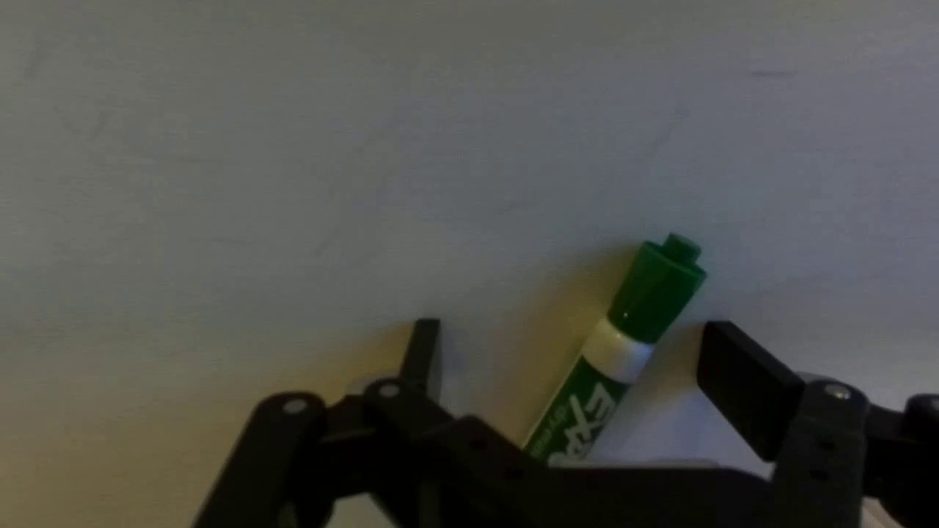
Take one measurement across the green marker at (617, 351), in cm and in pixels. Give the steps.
Physical span ≈ 1.7 cm
Opposite edges: (589, 335), (643, 367)
Span in pixels = √((643 − 589)² + (367 − 335)²) = 63 px
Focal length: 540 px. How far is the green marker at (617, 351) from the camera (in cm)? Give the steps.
Distance = focal length × physical span ÷ span in pixels = 540 × 1.7 ÷ 63 = 14.6 cm
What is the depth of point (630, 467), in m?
0.10
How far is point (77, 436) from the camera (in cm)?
17.6
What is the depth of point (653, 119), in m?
0.14
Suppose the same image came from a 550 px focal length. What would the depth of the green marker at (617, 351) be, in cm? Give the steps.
Distance = focal length × physical span ÷ span in pixels = 550 × 1.7 ÷ 63 = 14.8 cm
